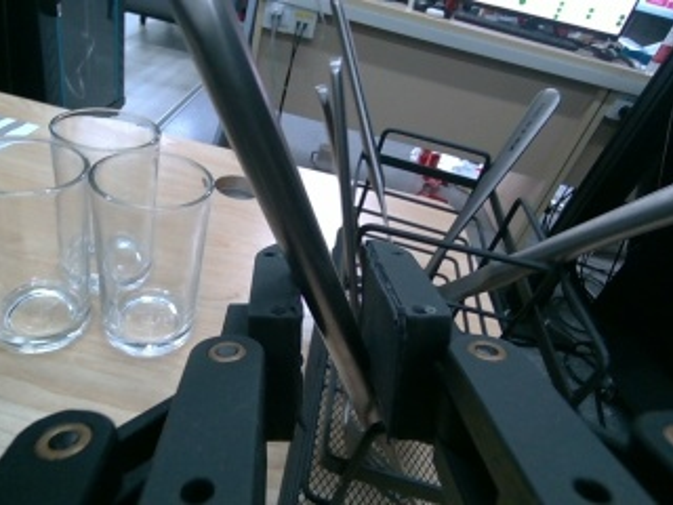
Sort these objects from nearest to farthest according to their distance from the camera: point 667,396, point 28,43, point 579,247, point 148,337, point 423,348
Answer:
point 423,348
point 579,247
point 148,337
point 667,396
point 28,43

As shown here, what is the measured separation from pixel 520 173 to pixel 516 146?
1.644 meters

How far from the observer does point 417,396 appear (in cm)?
7.8

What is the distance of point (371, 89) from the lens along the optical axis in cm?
159.7

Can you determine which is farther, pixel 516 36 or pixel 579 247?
pixel 516 36

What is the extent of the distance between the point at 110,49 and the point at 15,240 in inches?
75.97

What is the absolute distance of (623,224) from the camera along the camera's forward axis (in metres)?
0.158

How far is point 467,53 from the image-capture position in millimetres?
1526

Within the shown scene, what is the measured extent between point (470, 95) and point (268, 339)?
169.0 centimetres

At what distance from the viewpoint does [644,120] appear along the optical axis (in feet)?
3.936

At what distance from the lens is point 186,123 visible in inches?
85.32

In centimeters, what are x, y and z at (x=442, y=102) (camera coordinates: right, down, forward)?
(36.2, -52.1, 161.9)

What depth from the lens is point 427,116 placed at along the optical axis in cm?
165.3

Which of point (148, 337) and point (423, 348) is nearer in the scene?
point (423, 348)

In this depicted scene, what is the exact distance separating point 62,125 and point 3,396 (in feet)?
0.511

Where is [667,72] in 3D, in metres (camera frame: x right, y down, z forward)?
(0.783, -0.428, 1.161)

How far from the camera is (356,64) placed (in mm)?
257

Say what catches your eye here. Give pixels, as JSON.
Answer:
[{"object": "wire cutlery basket", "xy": [436, 211]}, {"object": "screen", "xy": [575, 9]}]
